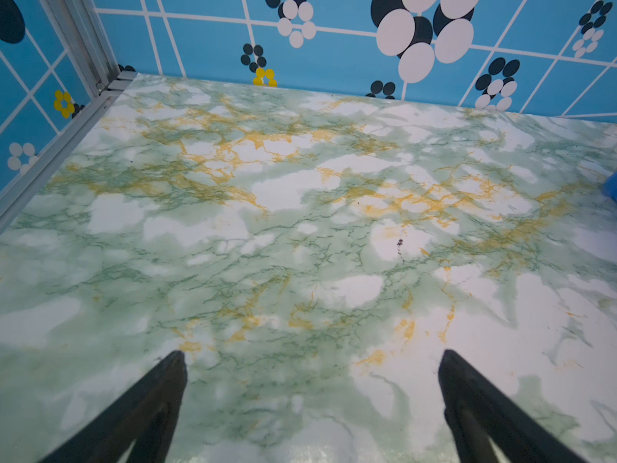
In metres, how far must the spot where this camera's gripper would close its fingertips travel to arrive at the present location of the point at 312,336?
0.09

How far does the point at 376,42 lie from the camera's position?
371 millimetres

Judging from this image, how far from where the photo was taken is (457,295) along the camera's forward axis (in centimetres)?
21.5

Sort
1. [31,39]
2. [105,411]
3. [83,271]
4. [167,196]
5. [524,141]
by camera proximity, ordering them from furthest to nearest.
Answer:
1. [524,141]
2. [31,39]
3. [167,196]
4. [83,271]
5. [105,411]

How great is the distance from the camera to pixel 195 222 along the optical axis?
22.4cm

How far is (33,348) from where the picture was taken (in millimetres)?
160

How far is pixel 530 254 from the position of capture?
0.25 meters

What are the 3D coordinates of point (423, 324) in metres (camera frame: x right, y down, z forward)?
(0.087, 0.064, 0.199)

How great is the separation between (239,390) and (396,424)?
0.10 metres

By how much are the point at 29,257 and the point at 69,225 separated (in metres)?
0.03

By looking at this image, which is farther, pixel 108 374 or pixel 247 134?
pixel 247 134

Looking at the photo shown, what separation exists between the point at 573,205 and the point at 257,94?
0.41 m

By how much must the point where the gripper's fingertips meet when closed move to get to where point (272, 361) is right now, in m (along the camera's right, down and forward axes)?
(-0.023, 0.033, 0.076)

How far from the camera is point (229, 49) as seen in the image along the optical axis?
0.37 meters

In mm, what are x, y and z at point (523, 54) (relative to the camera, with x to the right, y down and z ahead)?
(341, -264, 393)

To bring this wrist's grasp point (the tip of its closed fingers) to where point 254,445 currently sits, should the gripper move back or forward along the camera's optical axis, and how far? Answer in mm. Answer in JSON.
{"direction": "forward", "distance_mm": 53}

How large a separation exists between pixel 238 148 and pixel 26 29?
26.7cm

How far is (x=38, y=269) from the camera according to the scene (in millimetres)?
186

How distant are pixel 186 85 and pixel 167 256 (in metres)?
0.26

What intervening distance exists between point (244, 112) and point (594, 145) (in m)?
0.52

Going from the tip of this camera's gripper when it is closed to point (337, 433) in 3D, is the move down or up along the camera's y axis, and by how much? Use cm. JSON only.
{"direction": "down", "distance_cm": 6.4}

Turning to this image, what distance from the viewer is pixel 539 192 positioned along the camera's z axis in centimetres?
30.3

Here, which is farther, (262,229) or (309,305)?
(262,229)

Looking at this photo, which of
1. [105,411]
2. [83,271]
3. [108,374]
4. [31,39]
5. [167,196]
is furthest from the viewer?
[31,39]

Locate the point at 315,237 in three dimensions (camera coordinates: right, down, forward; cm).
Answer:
(0.7, 0.4, 23.1)

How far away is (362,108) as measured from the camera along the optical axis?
1.202 feet

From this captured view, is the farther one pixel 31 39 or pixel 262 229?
pixel 31 39
